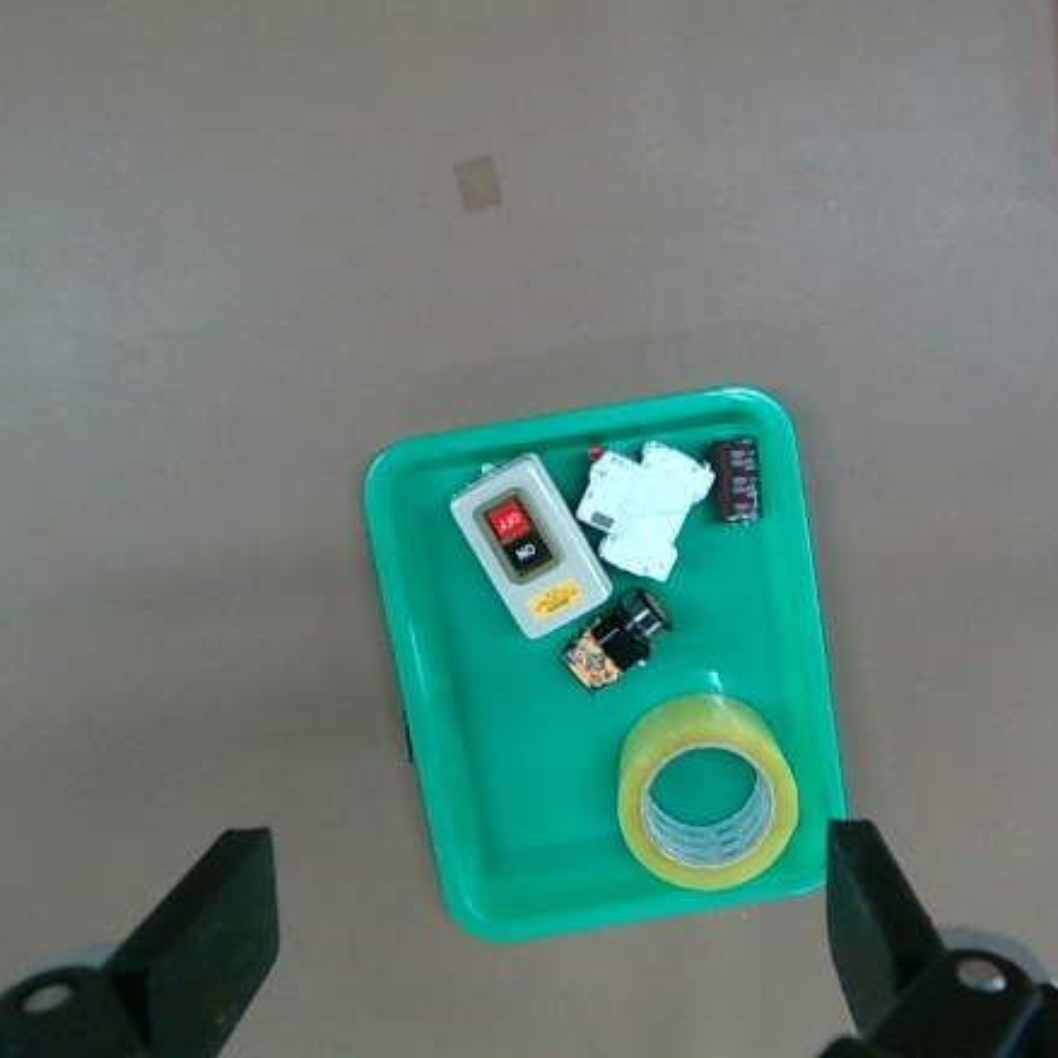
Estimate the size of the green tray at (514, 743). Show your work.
Real size ≈ 33.2 cm
Opposite edges: (570, 413), (653, 917)
Size in pixels = √((653 - 570)² + (917 - 413)²) = 511 px
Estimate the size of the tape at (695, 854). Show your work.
Real size ≈ 11.8 cm
Opposite edges: (709, 695), (709, 888)
Size in pixels = 888 - 695 = 193 px
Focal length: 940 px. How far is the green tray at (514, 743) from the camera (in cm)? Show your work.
Distance = focal length · real size / size in pixels = 940 · 33.2 / 511 = 61.1 cm
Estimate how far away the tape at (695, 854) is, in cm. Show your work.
Distance = focal length · real size / size in pixels = 940 · 11.8 / 193 = 57.5 cm
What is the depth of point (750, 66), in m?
0.556
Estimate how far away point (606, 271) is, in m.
0.573
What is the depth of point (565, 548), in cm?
55.1
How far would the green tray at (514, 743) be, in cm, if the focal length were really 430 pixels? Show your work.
Distance = focal length · real size / size in pixels = 430 · 33.2 / 511 = 27.9 cm
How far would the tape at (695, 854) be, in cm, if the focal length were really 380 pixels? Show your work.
Distance = focal length · real size / size in pixels = 380 · 11.8 / 193 = 23.2 cm
